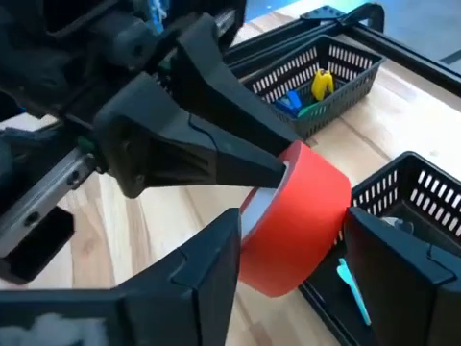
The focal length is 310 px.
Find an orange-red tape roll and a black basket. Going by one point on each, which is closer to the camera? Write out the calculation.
Orange-red tape roll: pixel (292, 214), depth ≈ 10.2 cm
Black basket: pixel (351, 63), depth ≈ 42.9 cm
Comparison: 10.2 < 42.9
Answer: orange-red tape roll
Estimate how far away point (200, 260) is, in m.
0.069
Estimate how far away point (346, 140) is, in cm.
37.8
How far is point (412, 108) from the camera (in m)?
0.395
